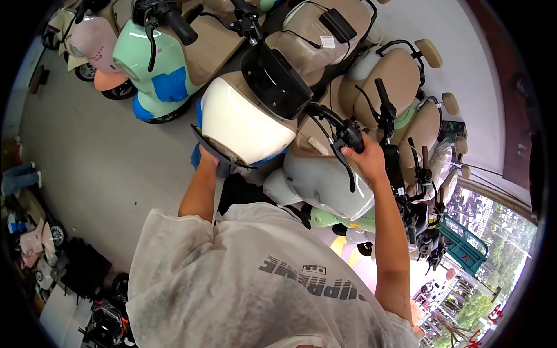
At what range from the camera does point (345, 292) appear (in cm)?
22.9

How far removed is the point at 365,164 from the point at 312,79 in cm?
72.0

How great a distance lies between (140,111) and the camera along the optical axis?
0.787 meters

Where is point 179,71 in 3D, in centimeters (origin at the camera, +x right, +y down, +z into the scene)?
(-34.5, -39.4, 52.0)

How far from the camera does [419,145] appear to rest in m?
0.822

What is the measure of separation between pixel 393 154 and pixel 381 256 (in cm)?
38.0

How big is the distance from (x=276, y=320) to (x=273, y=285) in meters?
0.055

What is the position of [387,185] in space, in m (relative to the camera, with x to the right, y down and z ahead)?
(0.286, 0.023, 0.372)

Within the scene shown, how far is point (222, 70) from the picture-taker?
3.325ft

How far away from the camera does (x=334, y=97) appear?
1.050m

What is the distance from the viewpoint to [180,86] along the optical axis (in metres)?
0.604

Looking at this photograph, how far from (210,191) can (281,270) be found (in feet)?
1.036

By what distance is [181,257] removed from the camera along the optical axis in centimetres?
23.3

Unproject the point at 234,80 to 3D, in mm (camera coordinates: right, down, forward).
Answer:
(-105, -270, 445)

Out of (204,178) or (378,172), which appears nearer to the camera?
(378,172)

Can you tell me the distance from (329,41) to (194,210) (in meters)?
0.851

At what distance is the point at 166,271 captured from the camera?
7.59 inches

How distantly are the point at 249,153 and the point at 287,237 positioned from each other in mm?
301

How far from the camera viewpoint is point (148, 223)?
0.275 metres
